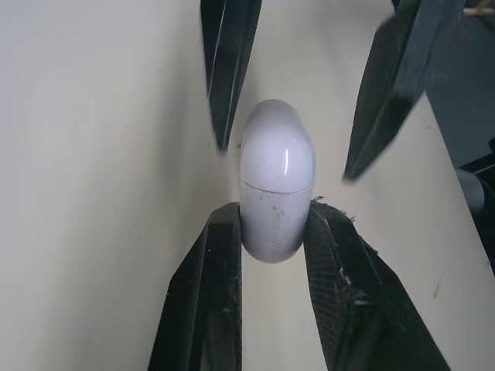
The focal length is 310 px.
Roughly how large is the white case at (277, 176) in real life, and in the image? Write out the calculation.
Real span ≈ 4.8 cm
Endpoints: (277, 100), (277, 262)
Span in pixels = 262 - 100 = 162 px
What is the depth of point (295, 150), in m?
0.075
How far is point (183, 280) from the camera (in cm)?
6.5
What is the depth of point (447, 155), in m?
0.242
